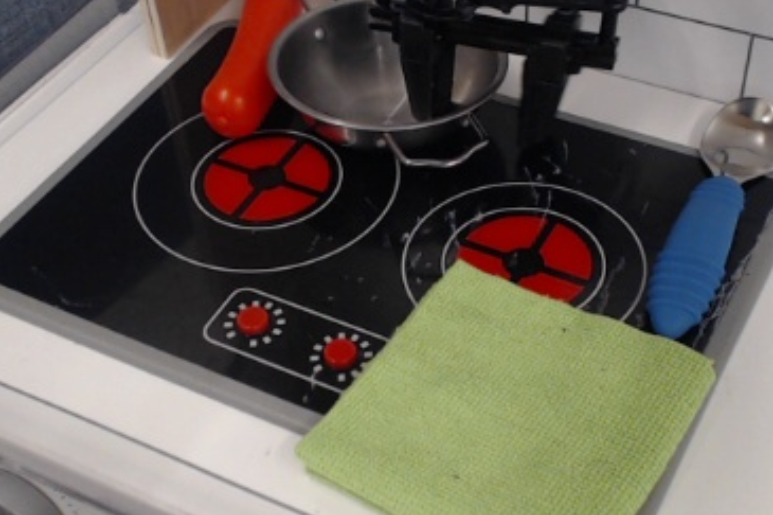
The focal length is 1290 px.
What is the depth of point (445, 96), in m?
0.546
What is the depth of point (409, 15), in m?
0.502
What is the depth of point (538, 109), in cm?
51.0
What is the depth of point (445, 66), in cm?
53.4
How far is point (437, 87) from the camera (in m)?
0.528
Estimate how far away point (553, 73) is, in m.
0.497
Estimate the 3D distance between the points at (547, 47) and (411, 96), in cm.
6.3
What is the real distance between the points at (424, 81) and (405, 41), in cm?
1.9
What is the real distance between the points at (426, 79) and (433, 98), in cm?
1.1
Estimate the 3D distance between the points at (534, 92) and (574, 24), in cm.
3.1
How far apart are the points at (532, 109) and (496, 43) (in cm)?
2.9
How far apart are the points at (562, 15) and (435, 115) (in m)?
0.070
